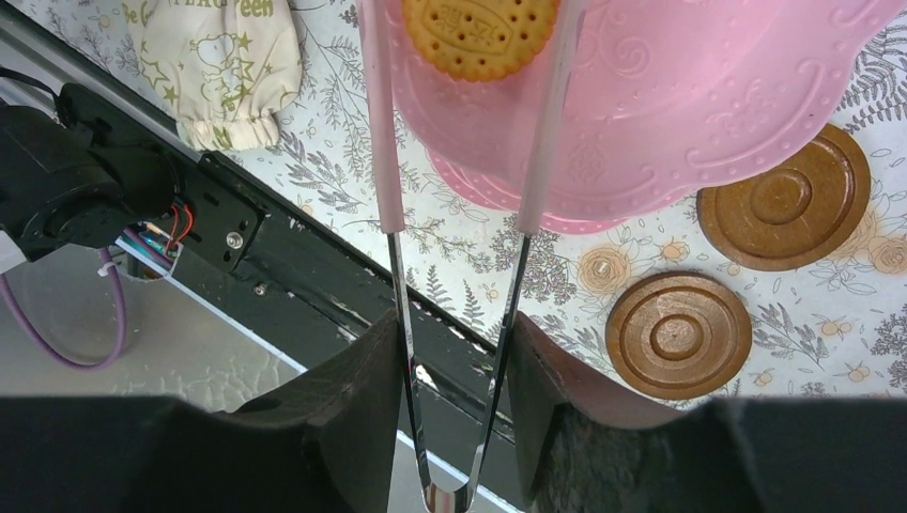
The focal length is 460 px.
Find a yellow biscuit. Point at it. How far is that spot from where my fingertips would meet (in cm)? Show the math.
Where the fingertips would meet: at (455, 318), depth ~ 14.9 cm
Yellow biscuit: at (480, 37), depth ~ 13.7 cm
Ahead = object depth - fingertip depth = 13.7 - 14.9 = -1.2 cm
Right of the fingertips ~ 0.8 cm
Down from the fingertips ~ -8.5 cm
Total distance = sqrt(ahead**2 + right**2 + down**2) = sqrt((-1.2)**2 + 0.8**2 + (-8.5)**2) = 8.6 cm
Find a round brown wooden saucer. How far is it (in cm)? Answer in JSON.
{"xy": [779, 218], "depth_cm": 33.4}
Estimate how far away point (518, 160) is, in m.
0.153
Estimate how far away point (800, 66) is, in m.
0.132
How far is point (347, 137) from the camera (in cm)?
37.2
